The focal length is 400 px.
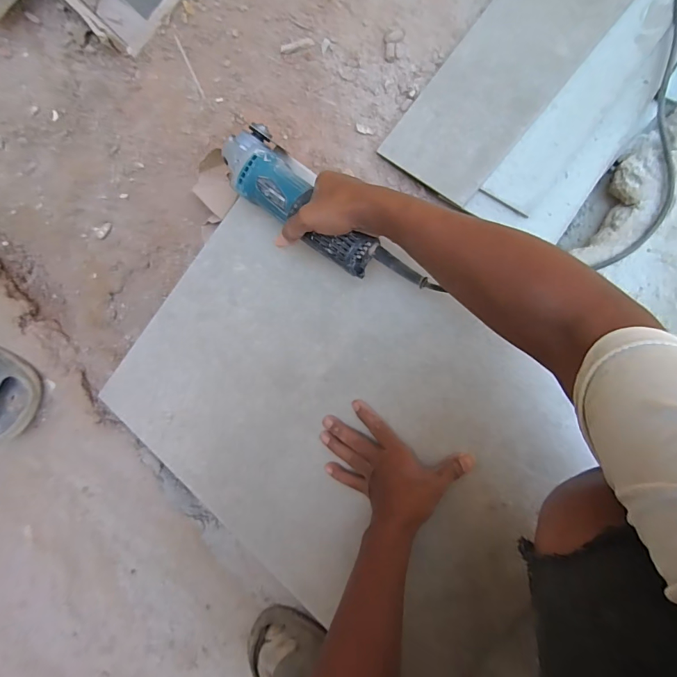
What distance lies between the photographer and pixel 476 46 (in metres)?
0.478

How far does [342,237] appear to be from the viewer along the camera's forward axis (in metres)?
0.411

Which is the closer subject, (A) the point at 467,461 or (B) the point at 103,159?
(A) the point at 467,461

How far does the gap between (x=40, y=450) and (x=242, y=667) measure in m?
0.419

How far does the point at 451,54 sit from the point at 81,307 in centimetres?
67.2

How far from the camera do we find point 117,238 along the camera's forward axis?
0.634 meters

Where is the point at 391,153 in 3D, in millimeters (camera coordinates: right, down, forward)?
(75, -260, 523)

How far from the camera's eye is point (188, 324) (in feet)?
1.877

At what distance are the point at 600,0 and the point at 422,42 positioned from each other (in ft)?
0.718

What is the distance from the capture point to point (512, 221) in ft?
1.563

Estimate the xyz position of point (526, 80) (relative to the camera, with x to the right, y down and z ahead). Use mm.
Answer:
(236, -326, 452)

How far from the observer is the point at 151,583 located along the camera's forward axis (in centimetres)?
63.0

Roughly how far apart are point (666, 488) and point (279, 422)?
443 millimetres

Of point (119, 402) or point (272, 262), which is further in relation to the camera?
point (119, 402)

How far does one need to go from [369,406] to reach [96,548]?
1.530 ft

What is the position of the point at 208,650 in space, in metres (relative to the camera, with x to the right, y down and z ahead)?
(-0.178, 0.428, 0.616)

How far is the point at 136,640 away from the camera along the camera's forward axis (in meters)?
0.651

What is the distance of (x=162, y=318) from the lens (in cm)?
58.4

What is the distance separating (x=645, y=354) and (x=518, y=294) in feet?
0.282

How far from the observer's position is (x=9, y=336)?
0.617 meters

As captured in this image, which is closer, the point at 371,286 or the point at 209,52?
the point at 371,286
